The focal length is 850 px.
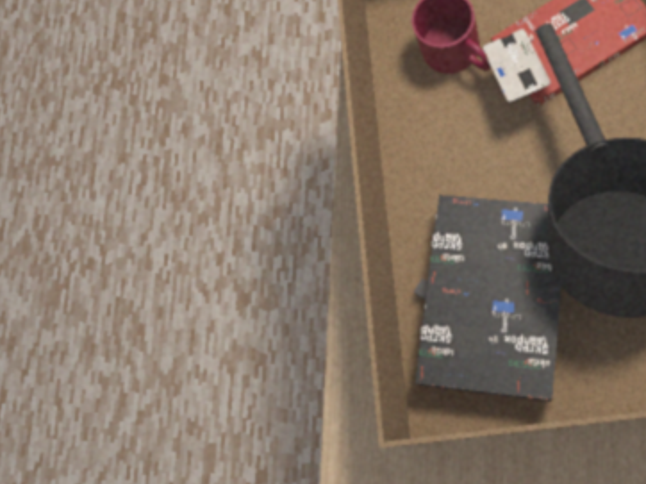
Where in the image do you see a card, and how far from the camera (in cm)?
(516, 65), 98.4 cm

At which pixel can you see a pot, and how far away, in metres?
(623, 213), 0.939 metres

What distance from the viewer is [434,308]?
968 mm

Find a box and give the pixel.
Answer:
(588, 25)

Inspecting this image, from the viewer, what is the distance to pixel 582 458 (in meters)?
0.948

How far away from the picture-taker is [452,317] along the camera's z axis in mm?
961

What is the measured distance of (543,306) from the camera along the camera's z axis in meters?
0.940

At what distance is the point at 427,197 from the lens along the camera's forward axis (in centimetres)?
105.4

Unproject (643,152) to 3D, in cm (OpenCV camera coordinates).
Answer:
(34.9, -9.6, 89.3)

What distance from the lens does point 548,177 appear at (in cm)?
102.0

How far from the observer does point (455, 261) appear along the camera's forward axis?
3.201 ft

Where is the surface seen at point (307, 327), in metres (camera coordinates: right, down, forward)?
(-0.025, 0.170, 1.743)

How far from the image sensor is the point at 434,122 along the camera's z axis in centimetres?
107.2
